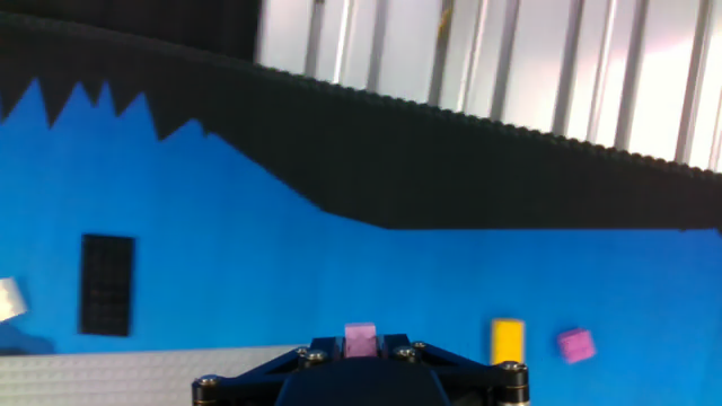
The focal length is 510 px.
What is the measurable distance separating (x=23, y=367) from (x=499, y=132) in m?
0.344

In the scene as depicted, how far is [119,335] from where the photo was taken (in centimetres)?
33.2

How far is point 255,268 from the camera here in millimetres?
331

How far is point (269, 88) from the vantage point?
323mm

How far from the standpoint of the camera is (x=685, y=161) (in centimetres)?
33.1

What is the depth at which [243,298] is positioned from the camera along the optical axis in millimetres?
332

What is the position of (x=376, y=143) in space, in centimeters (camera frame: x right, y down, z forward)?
(0.7, -4.3, 32.7)

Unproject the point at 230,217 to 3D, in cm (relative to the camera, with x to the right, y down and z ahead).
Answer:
(-8.7, 0.4, 32.8)

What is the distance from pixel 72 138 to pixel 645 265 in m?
0.378

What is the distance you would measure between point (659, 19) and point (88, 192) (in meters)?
0.379

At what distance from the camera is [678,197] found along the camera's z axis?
1.090ft

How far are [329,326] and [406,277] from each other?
0.195 feet

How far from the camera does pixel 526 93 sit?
1.069 feet

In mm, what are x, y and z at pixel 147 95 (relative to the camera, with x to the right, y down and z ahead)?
(-138, -72, 322)

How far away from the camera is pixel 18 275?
328mm

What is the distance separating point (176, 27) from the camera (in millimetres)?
318

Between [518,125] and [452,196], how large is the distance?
0.202ft

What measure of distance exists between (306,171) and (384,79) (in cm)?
7.7
